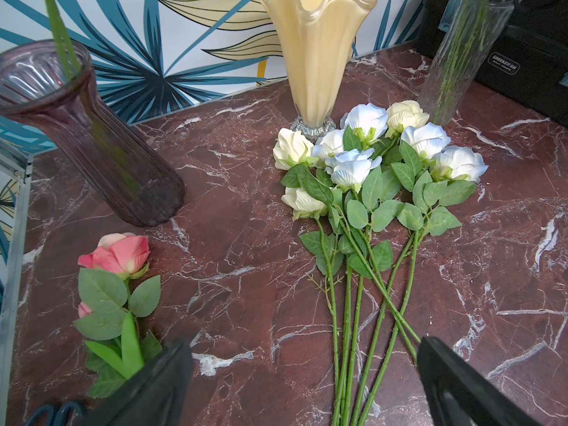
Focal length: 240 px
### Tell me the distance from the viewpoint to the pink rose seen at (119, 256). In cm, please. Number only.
31.0

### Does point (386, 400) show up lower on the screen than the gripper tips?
yes

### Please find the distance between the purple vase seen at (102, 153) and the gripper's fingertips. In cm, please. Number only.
30.6

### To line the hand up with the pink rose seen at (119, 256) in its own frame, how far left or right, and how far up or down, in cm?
left by 24.1; down by 10.0

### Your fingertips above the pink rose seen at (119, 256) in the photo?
no

